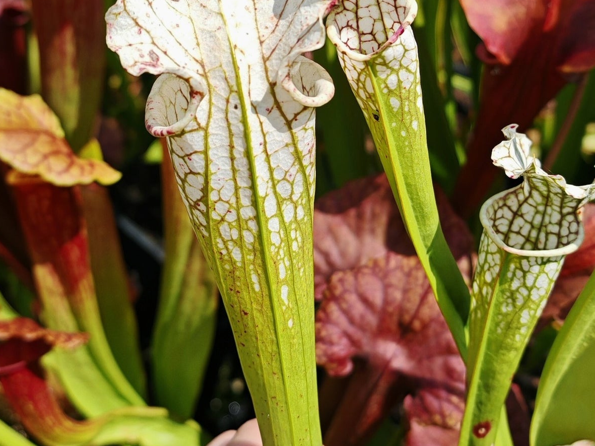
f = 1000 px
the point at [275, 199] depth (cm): 26.2
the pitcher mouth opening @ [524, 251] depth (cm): 27.2
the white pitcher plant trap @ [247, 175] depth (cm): 25.8
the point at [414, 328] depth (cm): 36.3
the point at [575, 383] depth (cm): 29.6
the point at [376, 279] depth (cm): 36.3
